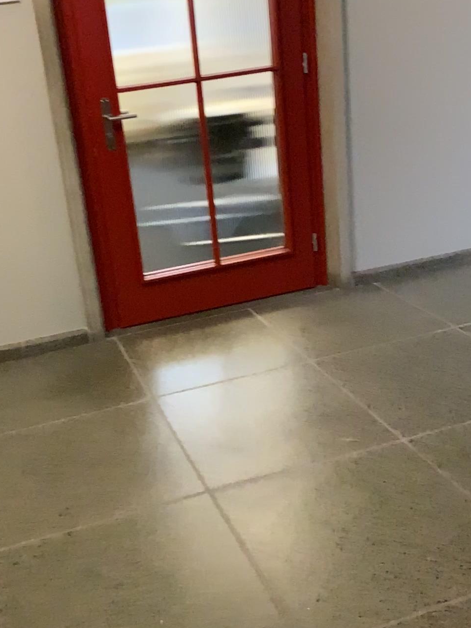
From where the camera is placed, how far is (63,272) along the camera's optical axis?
3.51m

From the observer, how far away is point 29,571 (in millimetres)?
2123

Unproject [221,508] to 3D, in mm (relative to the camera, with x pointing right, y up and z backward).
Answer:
(-42, -575, -2347)

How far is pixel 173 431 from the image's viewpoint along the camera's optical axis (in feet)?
9.20

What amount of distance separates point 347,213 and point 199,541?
7.10 ft

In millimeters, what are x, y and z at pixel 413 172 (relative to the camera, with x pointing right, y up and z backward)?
(896, 713, -3989)

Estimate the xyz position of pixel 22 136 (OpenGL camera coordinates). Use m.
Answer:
(-0.90, 0.75, -3.26)

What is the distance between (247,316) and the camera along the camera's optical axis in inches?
147

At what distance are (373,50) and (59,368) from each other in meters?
2.07

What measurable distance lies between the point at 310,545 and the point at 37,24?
2.30 meters

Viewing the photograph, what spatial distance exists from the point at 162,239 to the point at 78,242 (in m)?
0.43

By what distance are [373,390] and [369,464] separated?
494mm

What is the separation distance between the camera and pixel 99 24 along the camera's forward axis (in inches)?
129

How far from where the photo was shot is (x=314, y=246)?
397 cm

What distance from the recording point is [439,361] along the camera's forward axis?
3.13m

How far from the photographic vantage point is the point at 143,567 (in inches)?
83.3

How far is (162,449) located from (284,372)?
2.25 feet

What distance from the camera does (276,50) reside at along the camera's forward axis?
3.58m
